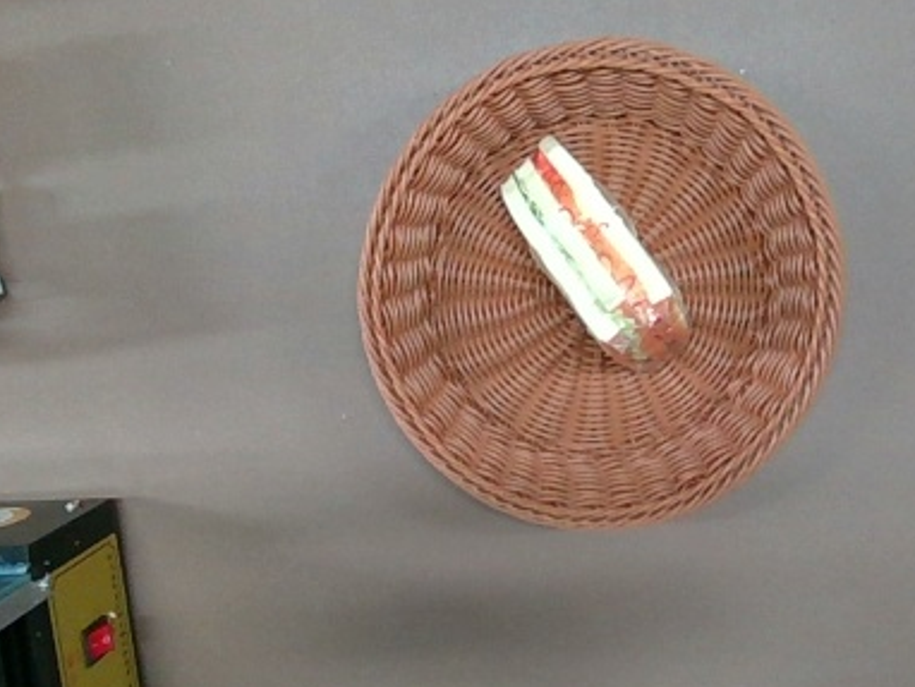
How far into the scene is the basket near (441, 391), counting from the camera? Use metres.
0.614 metres.
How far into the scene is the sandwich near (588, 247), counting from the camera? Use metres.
0.515 metres.
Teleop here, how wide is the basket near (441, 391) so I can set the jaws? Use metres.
0.292 metres or so.
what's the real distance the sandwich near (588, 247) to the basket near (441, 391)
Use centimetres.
Looks like 15.1 centimetres.
